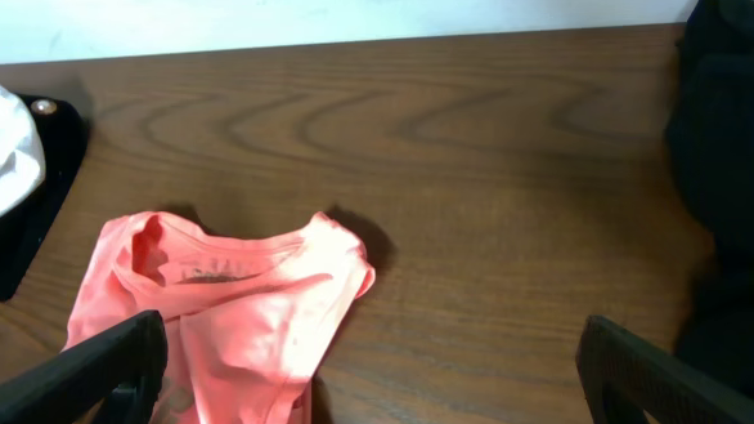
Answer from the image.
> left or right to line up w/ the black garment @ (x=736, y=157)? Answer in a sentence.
With respect to the fingers, the black garment @ (x=736, y=157) is located on the right.
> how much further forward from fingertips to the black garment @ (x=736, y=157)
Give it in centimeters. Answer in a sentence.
The forward offset of the black garment @ (x=736, y=157) from the gripper's fingertips along the gripper's pointing direction is 18.8 cm.
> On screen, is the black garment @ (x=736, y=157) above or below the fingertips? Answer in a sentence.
In the picture, the black garment @ (x=736, y=157) is above the fingertips.
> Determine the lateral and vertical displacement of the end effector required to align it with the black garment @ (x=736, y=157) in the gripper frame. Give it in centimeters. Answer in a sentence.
To line the gripper up with the black garment @ (x=736, y=157) in its own frame, it should move 24.0 cm to the right and 2.1 cm down.
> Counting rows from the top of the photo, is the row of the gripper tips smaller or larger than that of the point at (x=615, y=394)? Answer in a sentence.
The row number is smaller for the gripper tips.
